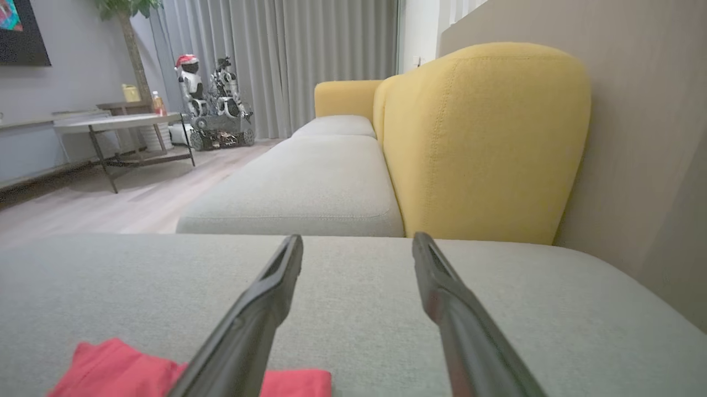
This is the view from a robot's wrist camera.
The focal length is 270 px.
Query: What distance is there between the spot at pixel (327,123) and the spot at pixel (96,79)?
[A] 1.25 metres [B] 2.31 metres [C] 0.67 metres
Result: B
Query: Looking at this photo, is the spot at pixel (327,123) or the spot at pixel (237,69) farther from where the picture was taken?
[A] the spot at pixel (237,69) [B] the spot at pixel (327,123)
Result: A
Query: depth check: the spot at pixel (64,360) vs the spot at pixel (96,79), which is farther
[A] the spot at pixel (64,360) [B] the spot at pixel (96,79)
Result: B
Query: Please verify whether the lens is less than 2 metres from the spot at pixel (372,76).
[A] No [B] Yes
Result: A
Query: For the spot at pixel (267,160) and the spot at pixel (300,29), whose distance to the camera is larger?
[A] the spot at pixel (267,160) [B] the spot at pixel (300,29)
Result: B
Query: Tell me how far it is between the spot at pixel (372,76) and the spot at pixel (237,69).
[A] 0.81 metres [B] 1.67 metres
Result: B
